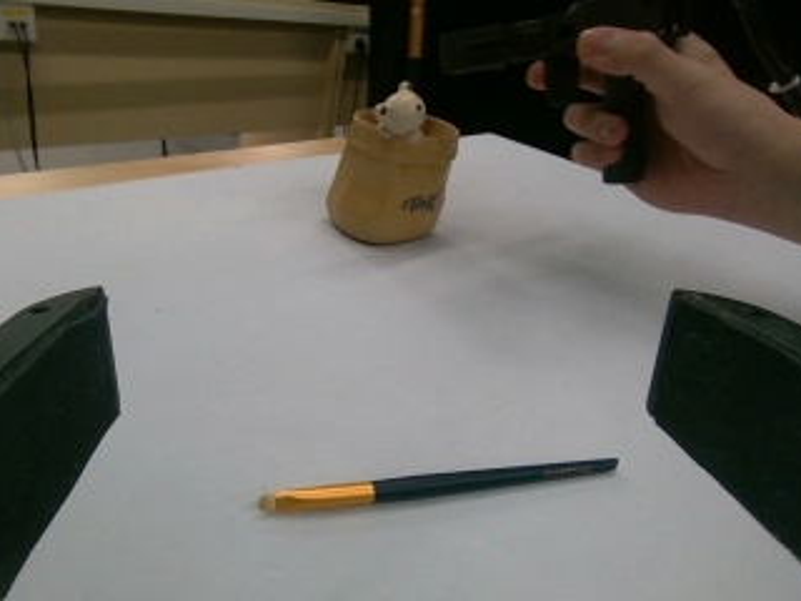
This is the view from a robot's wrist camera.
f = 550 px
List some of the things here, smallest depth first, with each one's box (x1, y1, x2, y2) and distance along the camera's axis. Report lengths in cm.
small white plush toy: [373, 80, 426, 143]; 32.9 cm
tan fabric bag: [325, 110, 461, 243]; 36.0 cm

